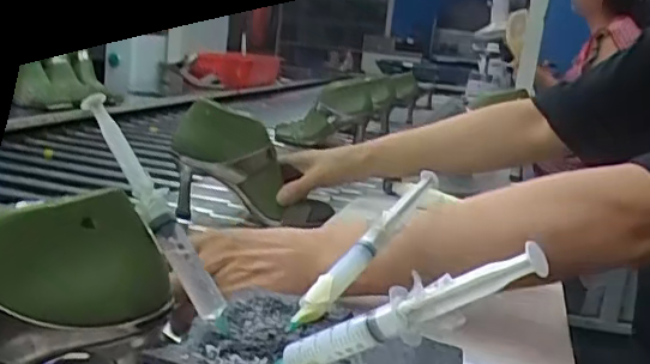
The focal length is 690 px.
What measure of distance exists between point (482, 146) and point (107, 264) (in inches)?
26.83

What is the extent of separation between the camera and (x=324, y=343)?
0.348 meters

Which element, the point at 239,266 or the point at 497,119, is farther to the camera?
the point at 497,119

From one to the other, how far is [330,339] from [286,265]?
0.180 m

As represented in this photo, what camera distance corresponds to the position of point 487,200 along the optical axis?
518 mm

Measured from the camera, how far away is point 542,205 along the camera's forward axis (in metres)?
0.505

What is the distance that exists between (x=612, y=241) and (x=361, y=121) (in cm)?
117.1

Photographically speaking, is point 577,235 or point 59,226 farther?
point 577,235

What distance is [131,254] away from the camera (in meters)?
0.408

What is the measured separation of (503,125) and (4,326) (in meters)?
0.690

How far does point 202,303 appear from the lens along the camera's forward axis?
404 mm

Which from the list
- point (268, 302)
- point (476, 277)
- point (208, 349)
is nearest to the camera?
point (476, 277)

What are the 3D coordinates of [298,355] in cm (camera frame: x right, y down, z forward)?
(-1.4, 9.2, 36.4)

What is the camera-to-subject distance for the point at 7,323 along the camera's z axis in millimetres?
393

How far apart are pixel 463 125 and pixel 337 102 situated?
32.80 inches

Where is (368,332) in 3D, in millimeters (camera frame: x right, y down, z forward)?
(21, 73, 332)

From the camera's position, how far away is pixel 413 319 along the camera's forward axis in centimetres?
32.1

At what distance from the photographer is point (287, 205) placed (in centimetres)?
90.6

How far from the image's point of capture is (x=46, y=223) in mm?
394

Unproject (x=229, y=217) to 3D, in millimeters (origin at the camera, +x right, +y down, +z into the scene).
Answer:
(-133, 49, 955)

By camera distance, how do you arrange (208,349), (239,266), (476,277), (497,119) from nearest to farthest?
(476,277), (208,349), (239,266), (497,119)

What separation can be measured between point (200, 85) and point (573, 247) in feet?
6.920
